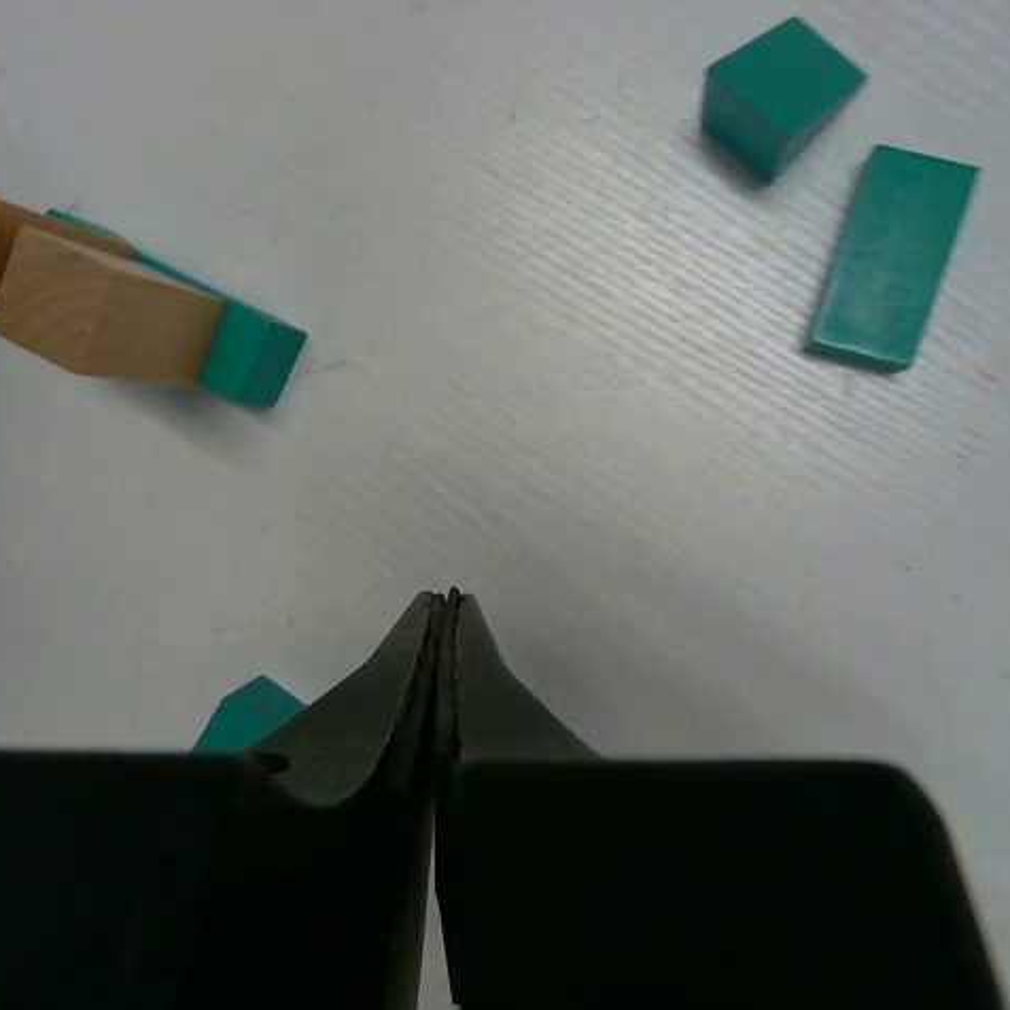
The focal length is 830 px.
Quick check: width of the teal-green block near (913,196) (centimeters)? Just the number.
2.5

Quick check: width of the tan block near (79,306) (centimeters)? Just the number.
2.6

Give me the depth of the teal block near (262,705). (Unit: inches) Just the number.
9.6

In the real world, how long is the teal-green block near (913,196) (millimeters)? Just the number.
51

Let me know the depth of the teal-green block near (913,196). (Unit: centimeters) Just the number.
19.8

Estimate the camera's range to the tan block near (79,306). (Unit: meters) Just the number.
0.177

